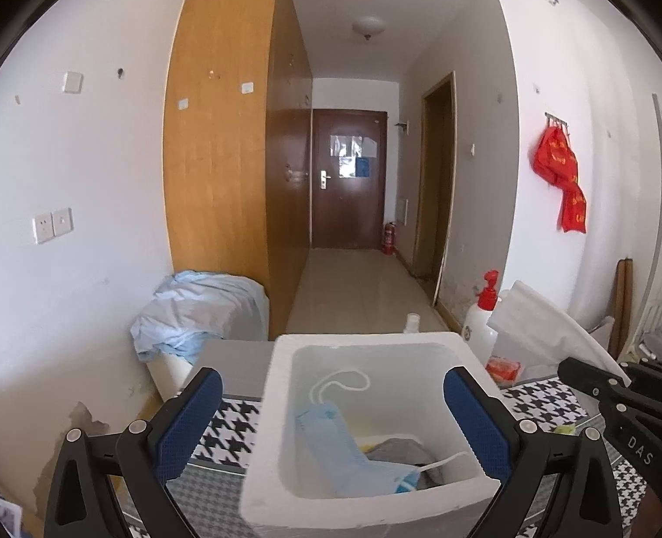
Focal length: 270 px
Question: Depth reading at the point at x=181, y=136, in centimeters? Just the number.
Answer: 110.0

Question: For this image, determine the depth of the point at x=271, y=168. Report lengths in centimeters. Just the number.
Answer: 130.9

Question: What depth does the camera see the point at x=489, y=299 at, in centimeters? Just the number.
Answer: 31.1

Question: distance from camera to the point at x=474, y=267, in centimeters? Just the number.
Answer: 155.6

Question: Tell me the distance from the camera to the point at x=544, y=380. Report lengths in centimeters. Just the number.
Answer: 34.4

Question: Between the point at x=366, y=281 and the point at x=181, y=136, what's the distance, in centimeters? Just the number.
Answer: 214.5

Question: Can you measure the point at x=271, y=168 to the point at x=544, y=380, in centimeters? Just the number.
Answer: 139.2

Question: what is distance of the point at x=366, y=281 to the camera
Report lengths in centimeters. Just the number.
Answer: 273.2

